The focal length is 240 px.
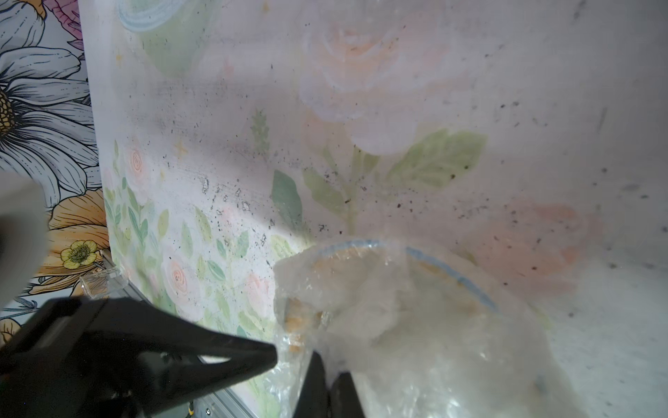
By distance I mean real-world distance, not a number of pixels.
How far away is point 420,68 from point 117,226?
1.980 ft

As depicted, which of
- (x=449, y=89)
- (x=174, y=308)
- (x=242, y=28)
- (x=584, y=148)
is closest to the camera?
(x=584, y=148)

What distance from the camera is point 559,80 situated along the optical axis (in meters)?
0.108

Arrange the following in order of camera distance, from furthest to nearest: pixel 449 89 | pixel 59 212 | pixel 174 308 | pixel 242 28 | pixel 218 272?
1. pixel 59 212
2. pixel 174 308
3. pixel 218 272
4. pixel 242 28
5. pixel 449 89

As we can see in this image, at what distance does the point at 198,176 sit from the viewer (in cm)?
27.1

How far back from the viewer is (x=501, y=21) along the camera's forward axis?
0.115m

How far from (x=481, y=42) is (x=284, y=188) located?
15.4 centimetres

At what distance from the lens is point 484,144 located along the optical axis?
0.125 m

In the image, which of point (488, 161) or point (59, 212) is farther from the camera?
point (59, 212)

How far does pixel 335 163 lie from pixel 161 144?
27.2 cm

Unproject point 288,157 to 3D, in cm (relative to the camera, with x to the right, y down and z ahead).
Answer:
(-3.8, -3.9, 19.4)

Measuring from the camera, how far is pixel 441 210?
0.140m

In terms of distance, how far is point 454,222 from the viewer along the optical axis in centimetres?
13.6

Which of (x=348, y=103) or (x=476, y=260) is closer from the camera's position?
(x=476, y=260)

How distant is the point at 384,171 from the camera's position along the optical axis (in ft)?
0.511

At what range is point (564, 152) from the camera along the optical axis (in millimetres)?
109

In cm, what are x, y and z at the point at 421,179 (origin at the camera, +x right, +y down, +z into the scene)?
(5.3, -1.6, 14.4)

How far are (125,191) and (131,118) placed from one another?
0.457ft

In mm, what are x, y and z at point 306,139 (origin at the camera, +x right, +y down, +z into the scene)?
(-21, -50, 182)

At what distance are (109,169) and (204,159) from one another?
1.086ft

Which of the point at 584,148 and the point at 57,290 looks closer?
the point at 584,148

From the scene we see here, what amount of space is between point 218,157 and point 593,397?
31.0 centimetres

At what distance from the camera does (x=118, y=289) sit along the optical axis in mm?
480
